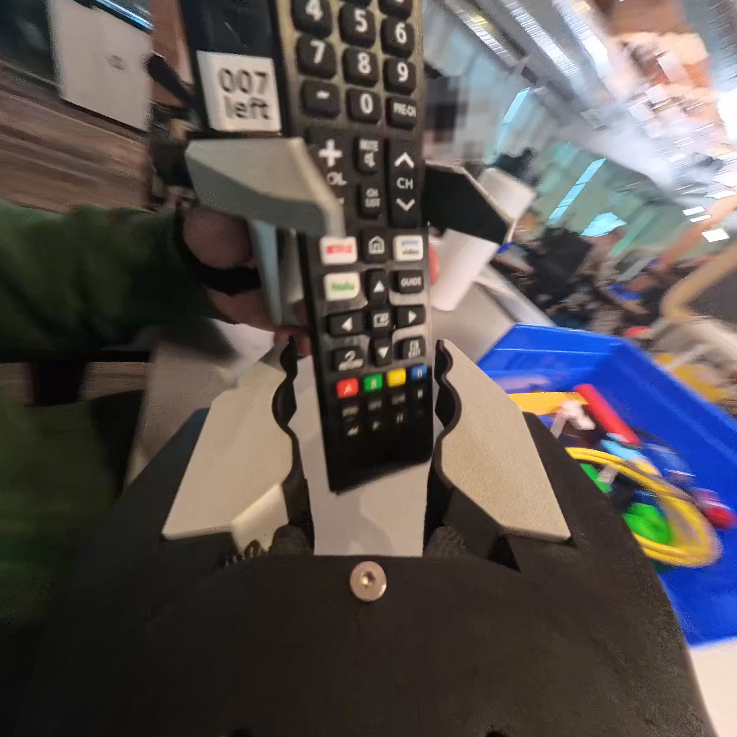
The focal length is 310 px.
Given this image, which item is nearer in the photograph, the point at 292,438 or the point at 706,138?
the point at 292,438

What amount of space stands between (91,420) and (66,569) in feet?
0.397

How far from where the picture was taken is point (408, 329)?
0.344ft

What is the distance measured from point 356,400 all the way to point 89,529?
178 millimetres

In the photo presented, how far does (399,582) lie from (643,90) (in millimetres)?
7279

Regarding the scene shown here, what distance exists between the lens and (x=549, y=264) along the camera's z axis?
3.861 meters

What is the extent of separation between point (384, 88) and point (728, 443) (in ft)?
1.636

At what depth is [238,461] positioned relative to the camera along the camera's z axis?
0.075 meters

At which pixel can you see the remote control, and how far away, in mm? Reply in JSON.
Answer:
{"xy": [367, 247], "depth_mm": 90}

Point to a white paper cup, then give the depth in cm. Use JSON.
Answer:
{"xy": [466, 263], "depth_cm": 43.8}

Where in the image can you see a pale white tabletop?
(502,295)

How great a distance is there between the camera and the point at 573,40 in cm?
411.7

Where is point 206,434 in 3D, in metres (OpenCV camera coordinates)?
(-0.043, 0.017, 0.082)

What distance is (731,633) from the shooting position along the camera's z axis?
0.158 metres

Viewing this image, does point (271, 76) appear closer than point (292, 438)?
No

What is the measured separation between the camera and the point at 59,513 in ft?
0.525

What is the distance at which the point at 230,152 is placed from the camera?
77mm

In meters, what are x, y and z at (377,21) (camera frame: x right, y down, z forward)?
(0.002, -0.091, 0.081)

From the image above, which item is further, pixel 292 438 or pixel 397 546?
pixel 397 546

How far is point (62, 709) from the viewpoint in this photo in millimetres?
41
